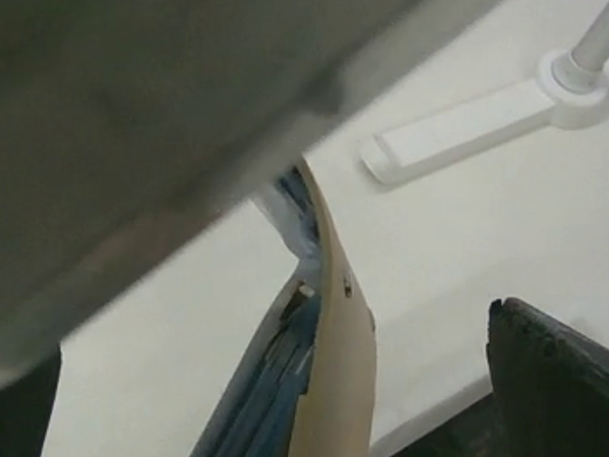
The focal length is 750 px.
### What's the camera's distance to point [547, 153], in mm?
About 547 mm from the camera.

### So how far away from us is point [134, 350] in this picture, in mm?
It's roughly 421 mm from the lens.

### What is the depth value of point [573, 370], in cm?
Around 10.8 cm.

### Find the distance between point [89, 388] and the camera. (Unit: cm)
I'd estimate 40.5 cm.

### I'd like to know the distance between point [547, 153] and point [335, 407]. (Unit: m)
0.453 m

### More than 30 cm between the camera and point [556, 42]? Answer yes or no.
Yes

